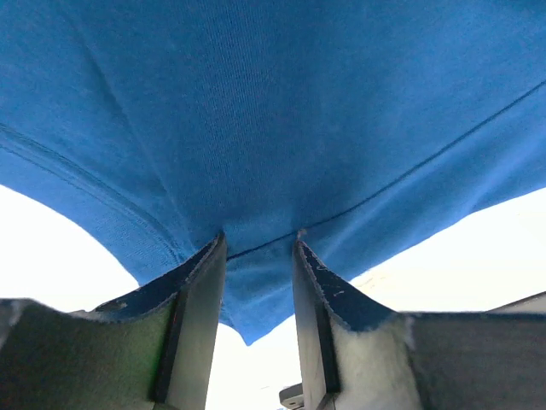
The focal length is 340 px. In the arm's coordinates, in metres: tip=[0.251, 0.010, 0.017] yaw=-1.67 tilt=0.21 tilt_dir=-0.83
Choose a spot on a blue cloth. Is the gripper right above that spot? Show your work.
Blue cloth: pixel (167, 123)
Spot straight below the gripper: (257, 239)
Offset right in the picture ≈ -0.030 m
Offset up in the picture ≈ 0.057 m
Picture right, in the arm's axes = (cos(yaw), sin(yaw)) = (cos(-1.67), sin(-1.67)) = (-0.099, -0.995)
Picture up, in the arm's axes = (-sin(yaw), cos(yaw)) = (0.995, -0.099)
Move = offset right * picture right + offset up * picture up = -0.030 * (-0.099, -0.995) + 0.057 * (0.995, -0.099) = (0.060, 0.024) m
Target = tip + move = (0.251, 0.010) + (0.060, 0.024) = (0.311, 0.034) m
Distance to move = sqrt(0.060^2 + 0.024^2) = 0.065 m
Lined up (within 0.02 m)? 0.065 >= 0.02, so no
